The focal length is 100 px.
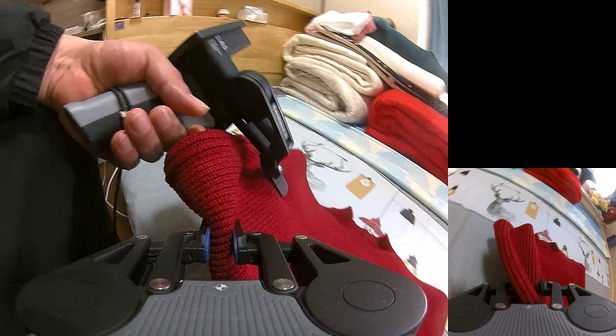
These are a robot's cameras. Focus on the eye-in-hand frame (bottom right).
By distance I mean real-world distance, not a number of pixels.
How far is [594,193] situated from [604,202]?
0.714ft

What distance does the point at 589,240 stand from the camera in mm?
729

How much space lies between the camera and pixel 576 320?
4.3 centimetres

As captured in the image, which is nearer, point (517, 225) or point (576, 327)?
point (576, 327)

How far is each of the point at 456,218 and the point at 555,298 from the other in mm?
341

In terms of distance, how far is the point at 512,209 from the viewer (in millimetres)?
369

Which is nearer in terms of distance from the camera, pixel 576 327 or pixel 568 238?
pixel 576 327

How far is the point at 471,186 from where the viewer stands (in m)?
0.285

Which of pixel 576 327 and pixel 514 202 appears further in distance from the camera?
pixel 514 202

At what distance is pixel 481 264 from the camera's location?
23.9 cm

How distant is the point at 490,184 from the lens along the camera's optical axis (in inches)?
13.74

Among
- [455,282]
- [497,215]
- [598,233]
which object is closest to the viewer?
[455,282]

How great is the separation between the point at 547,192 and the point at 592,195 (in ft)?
3.526

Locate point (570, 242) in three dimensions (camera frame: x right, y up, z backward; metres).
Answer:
(0.221, 0.059, -0.527)

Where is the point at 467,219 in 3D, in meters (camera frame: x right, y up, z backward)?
(-0.209, 0.108, -0.250)

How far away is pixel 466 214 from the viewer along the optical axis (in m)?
0.251

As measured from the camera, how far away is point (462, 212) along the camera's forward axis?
244mm

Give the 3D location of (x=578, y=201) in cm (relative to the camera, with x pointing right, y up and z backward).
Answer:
(42.5, 47.0, -72.1)

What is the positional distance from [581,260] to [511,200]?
507mm

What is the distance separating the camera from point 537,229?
15.99 inches

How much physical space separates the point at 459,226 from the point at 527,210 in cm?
30.1

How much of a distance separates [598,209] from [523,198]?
142.0cm

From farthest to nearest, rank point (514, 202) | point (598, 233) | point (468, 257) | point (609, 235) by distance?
point (609, 235) → point (598, 233) → point (514, 202) → point (468, 257)
